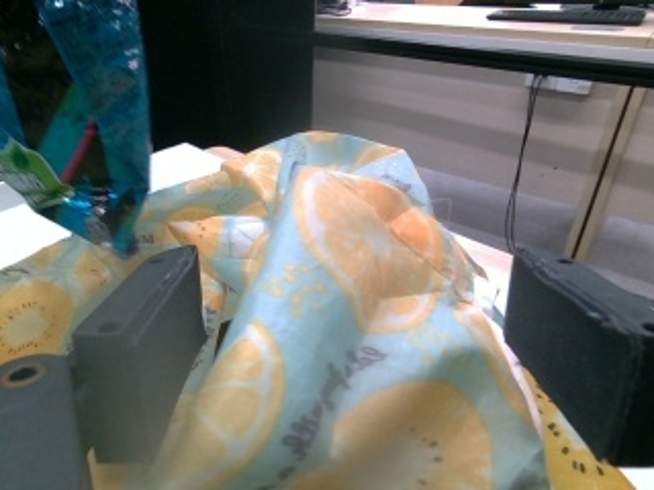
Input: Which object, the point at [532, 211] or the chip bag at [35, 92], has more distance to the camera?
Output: the point at [532, 211]
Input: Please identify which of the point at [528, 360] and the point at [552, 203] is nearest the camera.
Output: the point at [528, 360]
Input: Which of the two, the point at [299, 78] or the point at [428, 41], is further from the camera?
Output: the point at [299, 78]
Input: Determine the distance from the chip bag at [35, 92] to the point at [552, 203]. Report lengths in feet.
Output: roughly 5.0 ft
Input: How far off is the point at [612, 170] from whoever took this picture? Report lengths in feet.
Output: roughly 4.3 ft
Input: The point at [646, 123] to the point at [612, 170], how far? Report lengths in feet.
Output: roughly 0.5 ft
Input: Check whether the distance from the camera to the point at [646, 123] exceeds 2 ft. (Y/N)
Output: Y
